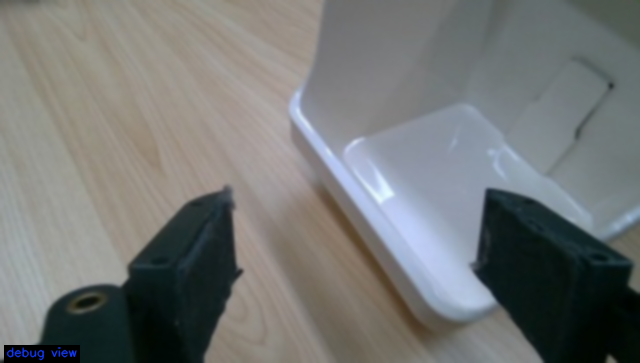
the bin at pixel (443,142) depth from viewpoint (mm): 266
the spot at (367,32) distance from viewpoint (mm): 205
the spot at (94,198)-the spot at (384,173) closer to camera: spot at (94,198)
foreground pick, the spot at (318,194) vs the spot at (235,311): spot at (235,311)
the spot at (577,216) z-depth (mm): 238
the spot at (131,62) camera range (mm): 276
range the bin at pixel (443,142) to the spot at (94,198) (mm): 219
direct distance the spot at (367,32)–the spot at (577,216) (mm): 174
